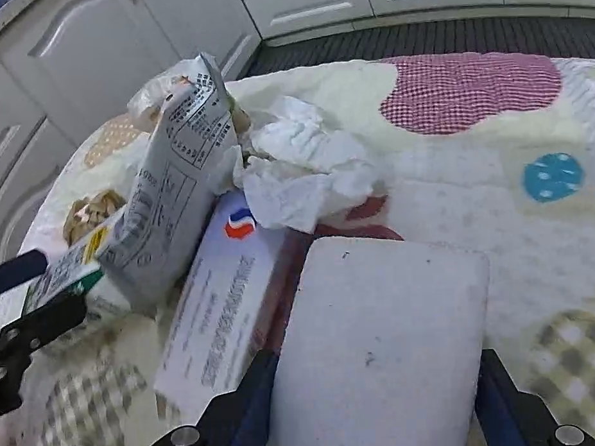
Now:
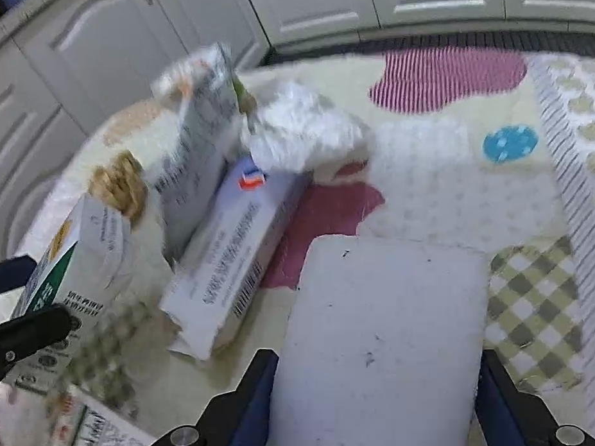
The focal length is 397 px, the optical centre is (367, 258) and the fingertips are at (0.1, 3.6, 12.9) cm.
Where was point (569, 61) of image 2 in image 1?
out of view
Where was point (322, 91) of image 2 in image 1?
[326, 106]
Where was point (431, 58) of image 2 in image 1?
[448, 65]
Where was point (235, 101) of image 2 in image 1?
[226, 116]
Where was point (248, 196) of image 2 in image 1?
[239, 248]
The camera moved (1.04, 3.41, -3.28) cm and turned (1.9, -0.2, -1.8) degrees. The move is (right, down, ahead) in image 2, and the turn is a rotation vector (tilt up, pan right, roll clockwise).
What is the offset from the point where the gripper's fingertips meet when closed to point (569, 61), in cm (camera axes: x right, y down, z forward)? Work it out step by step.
In image 1: out of view, so can't triangulate
Estimated depth ≈ 23.4 cm
Right of the camera ≈ 14.5 cm
Down from the camera ≈ -14.2 cm
From the fingertips = (right, down, depth) - fingertips = (14.5, -14.2, 23.4) - (0.1, 3.6, 12.9) = (14.4, -17.8, 10.5) cm
Between the fingers? no
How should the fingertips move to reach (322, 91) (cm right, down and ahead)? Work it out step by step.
In image 1: (326, 106)
Lens distortion: too large to triangulate
Estimated depth ≈ 28.2 cm
Right of the camera ≈ -3.4 cm
Down from the camera ≈ -12.7 cm
From the fingertips = (right, down, depth) - fingertips = (-3.4, -12.7, 28.2) - (0.1, 3.6, 12.9) = (-3.5, -16.3, 15.3) cm
Between the fingers? no
